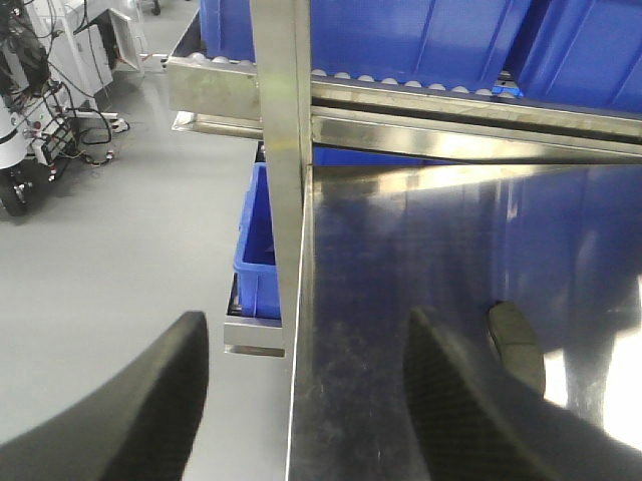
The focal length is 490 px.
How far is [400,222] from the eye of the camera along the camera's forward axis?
588 mm

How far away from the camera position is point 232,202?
186.6 cm

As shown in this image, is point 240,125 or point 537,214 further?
point 240,125

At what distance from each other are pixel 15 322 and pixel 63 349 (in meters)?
0.209

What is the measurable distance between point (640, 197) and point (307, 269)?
427mm

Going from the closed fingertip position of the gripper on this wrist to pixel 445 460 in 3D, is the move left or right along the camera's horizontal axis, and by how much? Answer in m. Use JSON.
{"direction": "right", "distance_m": 0.026}

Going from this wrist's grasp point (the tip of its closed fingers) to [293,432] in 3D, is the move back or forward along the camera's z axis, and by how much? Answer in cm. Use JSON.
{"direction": "forward", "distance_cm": 26.5}

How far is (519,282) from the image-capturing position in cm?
51.1

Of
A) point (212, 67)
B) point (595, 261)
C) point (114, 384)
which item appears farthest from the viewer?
point (212, 67)

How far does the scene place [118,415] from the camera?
7.3cm

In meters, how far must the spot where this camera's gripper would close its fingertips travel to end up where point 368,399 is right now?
0.321

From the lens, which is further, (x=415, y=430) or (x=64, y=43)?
(x=64, y=43)

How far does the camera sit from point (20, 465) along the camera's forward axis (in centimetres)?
5.9

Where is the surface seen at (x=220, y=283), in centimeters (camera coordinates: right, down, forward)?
(-27.9, 20.2, 156.1)

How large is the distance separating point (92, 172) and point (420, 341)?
85.31 inches

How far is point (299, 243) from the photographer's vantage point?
771 millimetres

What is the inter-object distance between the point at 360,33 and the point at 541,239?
377mm

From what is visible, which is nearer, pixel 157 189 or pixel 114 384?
pixel 114 384

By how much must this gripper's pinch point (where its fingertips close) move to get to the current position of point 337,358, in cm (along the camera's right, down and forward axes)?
(2.6, 9.5, 32.5)

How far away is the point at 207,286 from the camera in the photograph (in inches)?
61.27

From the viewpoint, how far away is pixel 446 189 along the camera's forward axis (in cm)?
63.7

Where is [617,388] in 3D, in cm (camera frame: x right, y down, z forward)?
(25.7, 14.1, 41.6)

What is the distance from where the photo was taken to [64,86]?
1.996 m

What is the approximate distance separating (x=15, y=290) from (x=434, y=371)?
176.9 cm

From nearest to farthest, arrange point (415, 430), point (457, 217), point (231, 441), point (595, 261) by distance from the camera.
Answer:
point (415, 430), point (595, 261), point (457, 217), point (231, 441)

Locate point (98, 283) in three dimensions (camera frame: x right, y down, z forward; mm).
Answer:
(-667, 203, 1584)

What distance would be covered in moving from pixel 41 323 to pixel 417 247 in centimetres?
131.9
